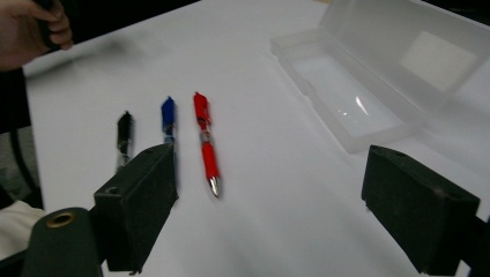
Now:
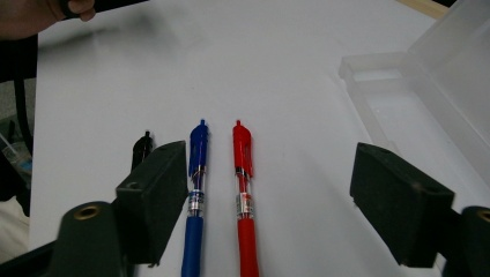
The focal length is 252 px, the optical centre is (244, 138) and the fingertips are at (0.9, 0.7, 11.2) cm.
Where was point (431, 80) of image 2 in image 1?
[336, 42]
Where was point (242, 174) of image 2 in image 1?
[202, 121]
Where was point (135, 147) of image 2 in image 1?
[120, 121]
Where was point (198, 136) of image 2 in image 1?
[167, 107]
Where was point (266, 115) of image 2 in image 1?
[217, 86]
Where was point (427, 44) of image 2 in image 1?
[328, 19]
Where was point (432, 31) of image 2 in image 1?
[329, 10]
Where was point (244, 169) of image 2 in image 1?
[203, 117]
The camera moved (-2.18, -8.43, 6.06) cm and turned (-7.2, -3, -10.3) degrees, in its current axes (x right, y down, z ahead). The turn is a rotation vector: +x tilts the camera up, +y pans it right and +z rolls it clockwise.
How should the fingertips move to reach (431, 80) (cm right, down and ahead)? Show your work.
Match in image 1: (336, 42)
Lens distortion: small
With the camera's turn undone = (336, 42) rotated by (7.2, 3, 10.3) degrees = (377, 22)
Parallax in y = 22 - 80 = -58 px
Pixels from centre = 22 - 138 = -116 px
Depth = (focal length * move down - pixels from centre * move ahead) / parallax = (252 * (-8.43) - (-116) * 6.06) / (-58) = (-2124.36 - (-702.96)) / (-58) = -1421.4 / (-58) = 24.5 cm
Right of the camera ≈ 18.4 cm
Down from the camera ≈ -5.7 cm
From the fingertips = (right, down, depth) - fingertips = (18.4, -5.7, 24.5) - (0.9, 0.7, 11.2) = (17.5, -6.4, 13.3) cm
Between the fingers? no
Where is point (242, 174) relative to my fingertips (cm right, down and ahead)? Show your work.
Match in image 1: (202, 121)
Lens distortion: small
With the camera's turn undone = (202, 121) rotated by (7.2, 3, 10.3) degrees = (221, 83)
Parallax in y = 83 - 174 = -91 px
Pixels from centre = 83 - 138 = -55 px
Depth = (focal length * move down - pixels from centre * move ahead) / parallax = (252 * (-8.43) - (-55) * 6.06) / (-91) = (-2124.36 - (-333.3)) / (-91) = -1791.06 / (-91) = 19.7 cm
Right of the camera = (x - centre x) * depth / focal length = (242 - 244) * 19.7 / 252 = -0.2 cm
Down from the camera = (y - centre y) * depth / focal length = (174 - 138) * 19.7 / 252 = 2.8 cm
From the fingertips = (right, down, depth) - fingertips = (-0.2, 2.8, 19.7) - (0.9, 0.7, 11.2) = (-1.1, 2.1, 8.5) cm
Between the fingers? no
